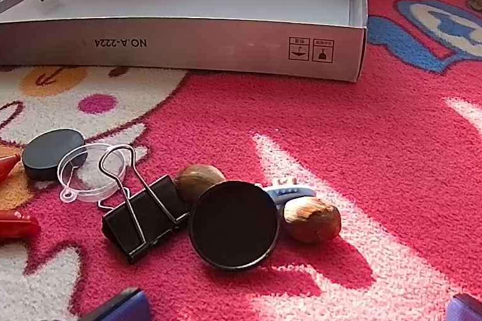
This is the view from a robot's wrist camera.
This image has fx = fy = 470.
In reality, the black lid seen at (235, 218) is 0.033m wide.
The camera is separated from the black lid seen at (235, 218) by 0.169m.
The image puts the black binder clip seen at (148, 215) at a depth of 0.174m.
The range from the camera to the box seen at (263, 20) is 0.256m.
